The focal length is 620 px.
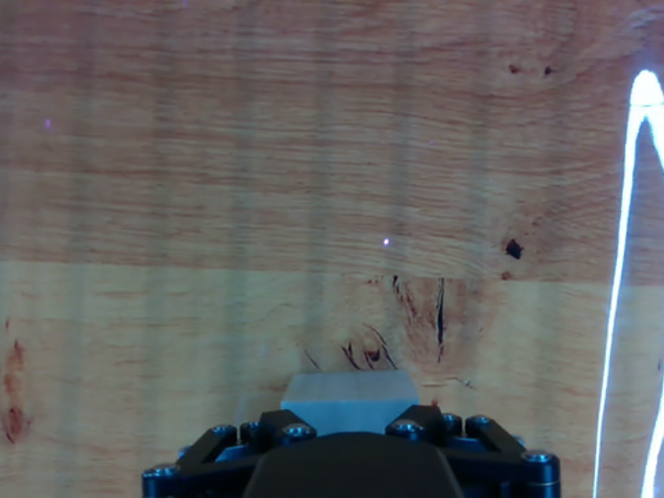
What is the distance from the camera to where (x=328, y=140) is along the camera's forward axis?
0.321m

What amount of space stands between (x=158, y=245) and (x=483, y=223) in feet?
0.547

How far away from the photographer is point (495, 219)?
0.319 m

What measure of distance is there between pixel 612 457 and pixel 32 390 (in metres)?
0.298

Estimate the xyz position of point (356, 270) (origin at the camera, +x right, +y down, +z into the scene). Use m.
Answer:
(0.012, 0.011, 0.321)

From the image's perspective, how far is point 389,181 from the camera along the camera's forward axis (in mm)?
320

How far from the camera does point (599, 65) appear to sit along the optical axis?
31.8cm

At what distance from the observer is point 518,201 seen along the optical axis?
319 millimetres

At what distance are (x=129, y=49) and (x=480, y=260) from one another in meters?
0.209

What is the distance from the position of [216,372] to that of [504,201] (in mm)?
172

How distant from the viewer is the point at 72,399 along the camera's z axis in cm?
32.2

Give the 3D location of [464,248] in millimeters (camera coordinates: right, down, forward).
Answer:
(68, 0, 320)

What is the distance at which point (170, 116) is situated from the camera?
1.057 feet

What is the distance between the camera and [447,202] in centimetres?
32.0

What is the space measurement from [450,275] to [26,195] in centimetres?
21.9

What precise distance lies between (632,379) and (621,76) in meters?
0.156

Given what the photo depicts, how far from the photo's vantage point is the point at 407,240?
32.0cm

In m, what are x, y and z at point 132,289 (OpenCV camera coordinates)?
(-0.102, 0.021, 0.322)
